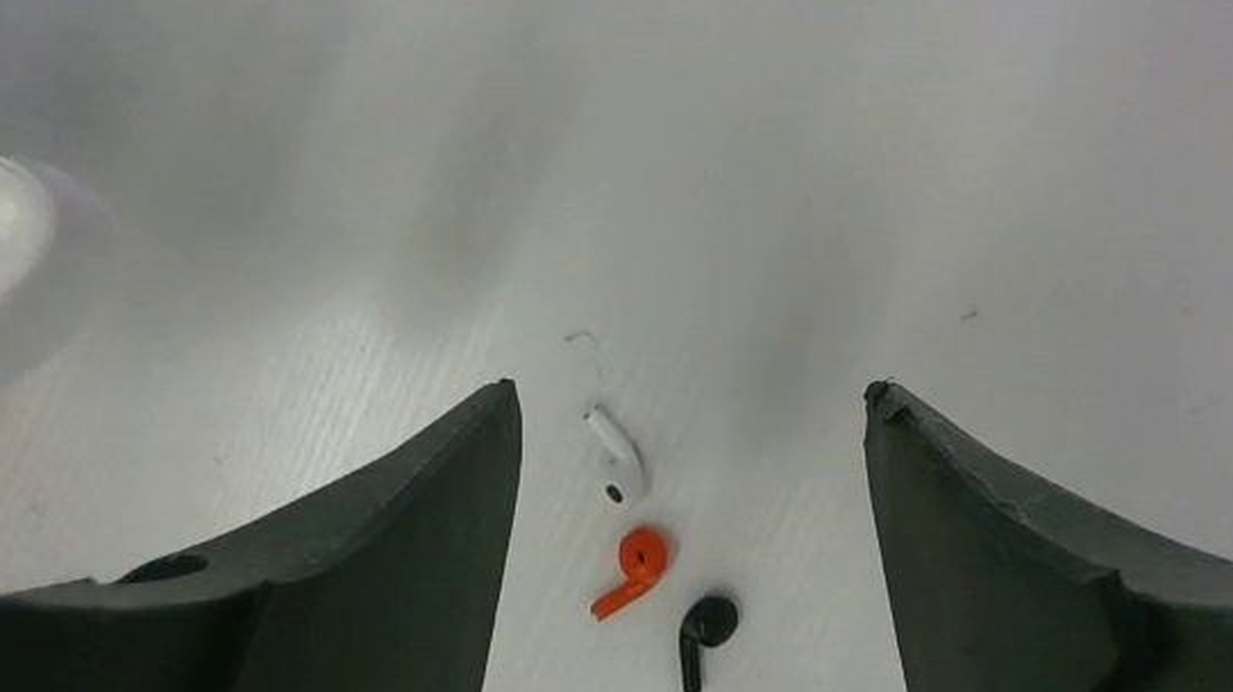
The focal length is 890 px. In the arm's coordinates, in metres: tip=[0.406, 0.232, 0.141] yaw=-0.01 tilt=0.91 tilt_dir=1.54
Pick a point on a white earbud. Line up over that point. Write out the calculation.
White earbud: pixel (616, 454)
Where the gripper would land: (681, 364)
Gap right in the image ≈ -0.020 m
Gap up in the image ≈ -0.028 m
Image right, in the arm's axes = (cos(yaw), sin(yaw)) = (cos(-0.01), sin(-0.01)) = (1.000, -0.010)
Image up, in the arm's axes = (-sin(yaw), cos(yaw)) = (0.010, 1.000)
Move = gap right · image right + gap up · image up = -0.020 · (1.000, -0.010) + (-0.028) · (0.010, 1.000) = (-0.020, -0.028) m
Target = tip + move = (0.406, 0.232) + (-0.020, -0.028) = (0.386, 0.204) m
Distance to move = √((-0.020)² + (-0.028)²) = 0.034 m
Already lined up (within 0.02 m)? 0.034 ≥ 0.02, so no
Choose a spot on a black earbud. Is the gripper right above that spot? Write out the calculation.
Black earbud: pixel (705, 634)
Where the gripper would land: (681, 364)
Gap right in the image ≈ 0.008 m
Gap up in the image ≈ -0.082 m
Image right, in the arm's axes = (cos(yaw), sin(yaw)) = (cos(-0.01), sin(-0.01)) = (1.000, -0.010)
Image up, in the arm's axes = (-sin(yaw), cos(yaw)) = (0.010, 1.000)
Move = gap right · image right + gap up · image up = 0.008 · (1.000, -0.010) + (-0.082) · (0.010, 1.000) = (0.007, -0.082) m
Target = tip + move = (0.406, 0.232) + (0.007, -0.082) = (0.413, 0.150) m
Distance to move = √(0.007² + (-0.082)²) = 0.082 m
Lined up (within 0.02 m)? 0.082 ≥ 0.02, so no
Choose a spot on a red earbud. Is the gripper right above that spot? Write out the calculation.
Red earbud: pixel (632, 572)
Where the gripper would land: (681, 364)
Gap right in the image ≈ -0.014 m
Gap up in the image ≈ -0.063 m
Image right, in the arm's axes = (cos(yaw), sin(yaw)) = (cos(-0.01), sin(-0.01)) = (1.000, -0.010)
Image up, in the arm's axes = (-sin(yaw), cos(yaw)) = (0.010, 1.000)
Move = gap right · image right + gap up · image up = -0.014 · (1.000, -0.010) + (-0.063) · (0.010, 1.000) = (-0.015, -0.063) m
Target = tip + move = (0.406, 0.232) + (-0.015, -0.063) = (0.391, 0.169) m
Distance to move = √((-0.015)² + (-0.063)²) = 0.065 m
Lined up (within 0.02 m)? 0.065 ≥ 0.02, so no
